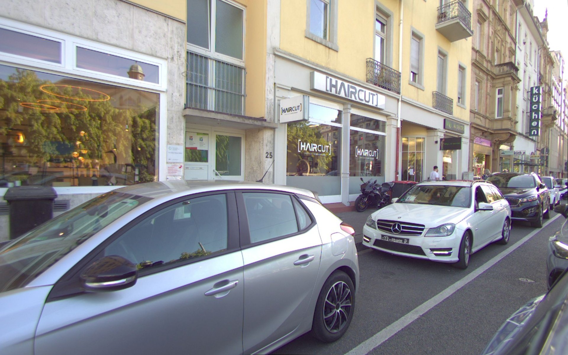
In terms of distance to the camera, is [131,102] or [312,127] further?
[312,127]

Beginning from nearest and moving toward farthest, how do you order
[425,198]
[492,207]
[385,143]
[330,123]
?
[492,207], [425,198], [330,123], [385,143]

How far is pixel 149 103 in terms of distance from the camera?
7.14 metres

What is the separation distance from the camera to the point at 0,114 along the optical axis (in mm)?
12670

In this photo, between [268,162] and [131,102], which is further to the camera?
[131,102]

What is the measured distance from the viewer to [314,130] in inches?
634

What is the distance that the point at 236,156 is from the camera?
28.6 ft

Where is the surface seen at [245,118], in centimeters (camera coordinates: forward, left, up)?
(705, 83, 129)

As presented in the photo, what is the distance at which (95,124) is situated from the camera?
48.1 feet

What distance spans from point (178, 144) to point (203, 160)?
133cm

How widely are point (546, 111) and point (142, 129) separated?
4480 cm

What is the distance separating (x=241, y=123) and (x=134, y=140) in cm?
312

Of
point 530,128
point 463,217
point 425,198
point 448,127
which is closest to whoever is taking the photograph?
point 463,217

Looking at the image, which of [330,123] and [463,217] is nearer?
[463,217]

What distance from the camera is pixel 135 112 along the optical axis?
8.04 metres

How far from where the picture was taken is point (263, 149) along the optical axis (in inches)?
305

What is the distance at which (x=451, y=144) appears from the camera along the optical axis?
15.0 meters

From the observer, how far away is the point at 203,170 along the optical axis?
7504 mm

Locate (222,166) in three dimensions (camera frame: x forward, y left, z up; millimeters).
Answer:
(9365, 1824, 244)

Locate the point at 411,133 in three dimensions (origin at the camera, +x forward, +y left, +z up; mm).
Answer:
(15353, -6879, 2039)

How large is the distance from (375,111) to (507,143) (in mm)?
19179

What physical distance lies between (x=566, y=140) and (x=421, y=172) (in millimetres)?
54422

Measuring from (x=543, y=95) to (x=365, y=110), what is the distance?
37539 mm
